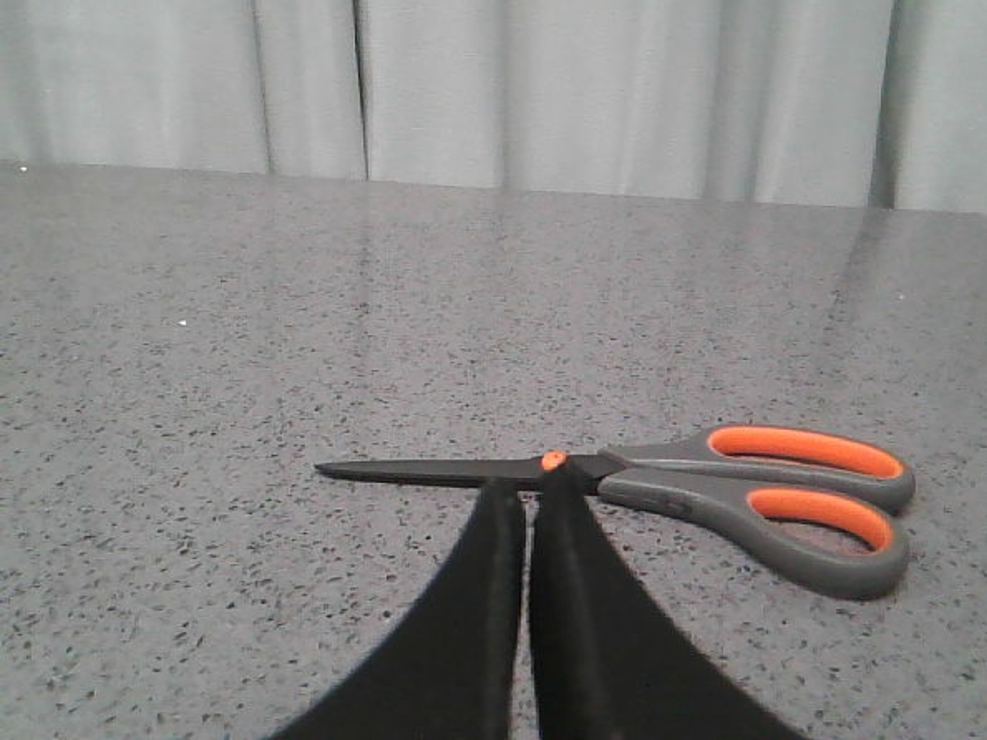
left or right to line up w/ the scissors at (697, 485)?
Right.
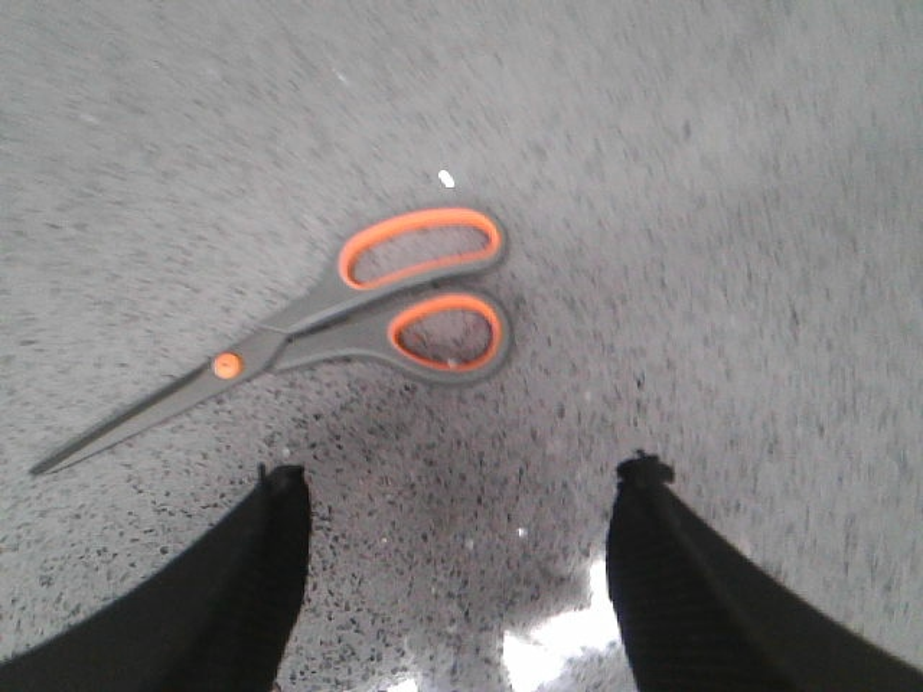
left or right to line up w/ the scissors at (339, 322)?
Left.
